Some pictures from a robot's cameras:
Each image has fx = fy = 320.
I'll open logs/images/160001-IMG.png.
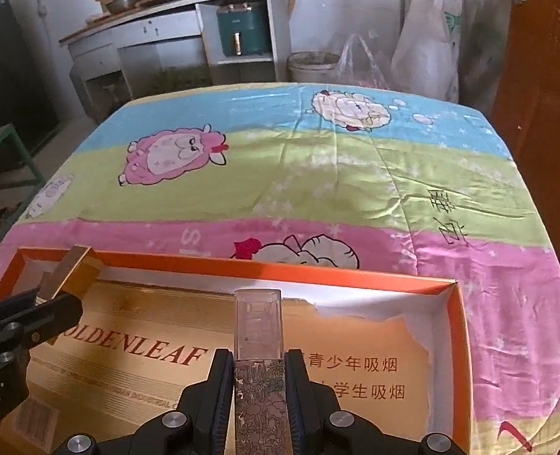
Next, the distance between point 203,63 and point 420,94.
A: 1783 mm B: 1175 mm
B: 1175 mm
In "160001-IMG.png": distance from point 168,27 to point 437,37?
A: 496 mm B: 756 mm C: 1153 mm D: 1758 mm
C: 1153 mm
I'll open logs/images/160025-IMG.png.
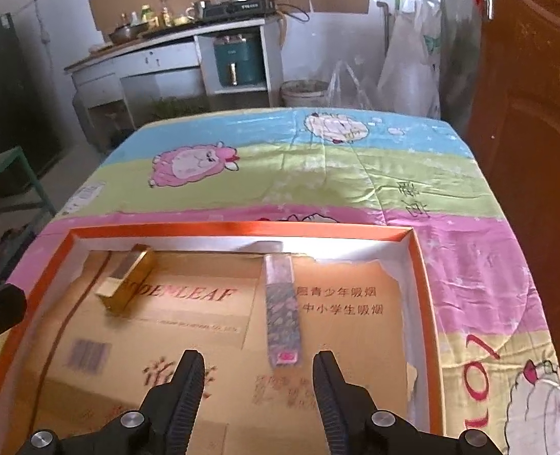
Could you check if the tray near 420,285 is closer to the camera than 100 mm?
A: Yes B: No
B: No
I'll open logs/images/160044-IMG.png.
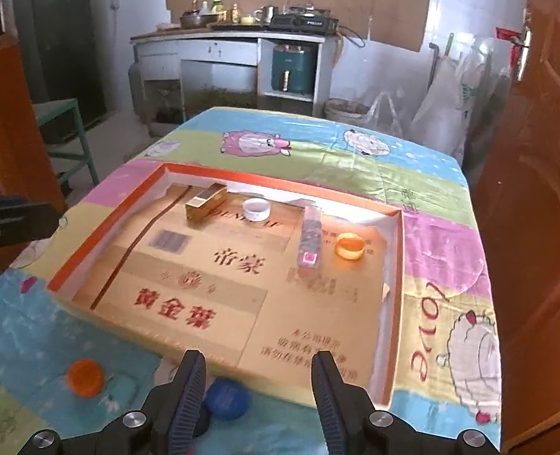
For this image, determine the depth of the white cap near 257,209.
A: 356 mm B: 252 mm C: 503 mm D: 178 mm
A: 356 mm
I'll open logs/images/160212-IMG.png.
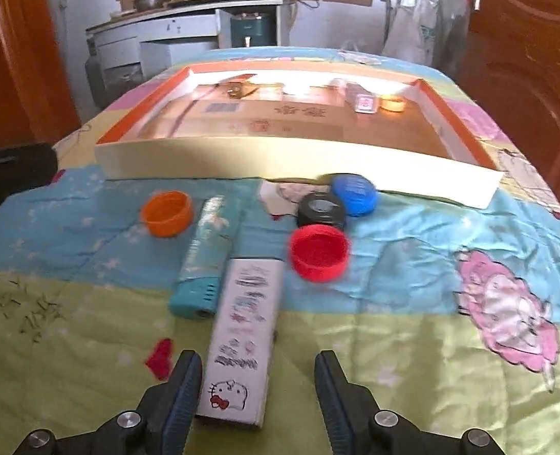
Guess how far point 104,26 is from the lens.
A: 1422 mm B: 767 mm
A: 1422 mm
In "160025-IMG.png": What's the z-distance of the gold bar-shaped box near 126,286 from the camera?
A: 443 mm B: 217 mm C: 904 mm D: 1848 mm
B: 217 mm
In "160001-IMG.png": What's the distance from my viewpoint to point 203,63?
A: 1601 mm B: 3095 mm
A: 1601 mm
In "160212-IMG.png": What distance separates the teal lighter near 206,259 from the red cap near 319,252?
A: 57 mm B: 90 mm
A: 57 mm
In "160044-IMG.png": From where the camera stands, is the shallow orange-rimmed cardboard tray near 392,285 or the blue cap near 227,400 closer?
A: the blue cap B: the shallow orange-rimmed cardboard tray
A: the blue cap
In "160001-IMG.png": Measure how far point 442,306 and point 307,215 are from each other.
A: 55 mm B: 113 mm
B: 113 mm
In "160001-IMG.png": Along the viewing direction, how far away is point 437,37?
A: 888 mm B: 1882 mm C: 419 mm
A: 888 mm
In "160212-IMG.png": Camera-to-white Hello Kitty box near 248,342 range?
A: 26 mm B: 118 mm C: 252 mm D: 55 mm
B: 118 mm
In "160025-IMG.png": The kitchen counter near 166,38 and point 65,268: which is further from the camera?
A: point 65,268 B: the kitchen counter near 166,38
B: the kitchen counter near 166,38
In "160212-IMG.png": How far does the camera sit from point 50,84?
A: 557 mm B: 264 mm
B: 264 mm
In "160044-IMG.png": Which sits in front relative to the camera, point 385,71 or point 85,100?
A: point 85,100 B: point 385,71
B: point 385,71
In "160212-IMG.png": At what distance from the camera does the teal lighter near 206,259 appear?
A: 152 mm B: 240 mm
A: 152 mm
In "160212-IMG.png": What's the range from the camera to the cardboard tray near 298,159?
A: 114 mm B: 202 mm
B: 202 mm
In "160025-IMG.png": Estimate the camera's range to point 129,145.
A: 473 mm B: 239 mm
A: 473 mm
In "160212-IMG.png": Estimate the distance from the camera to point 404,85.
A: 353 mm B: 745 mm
A: 353 mm
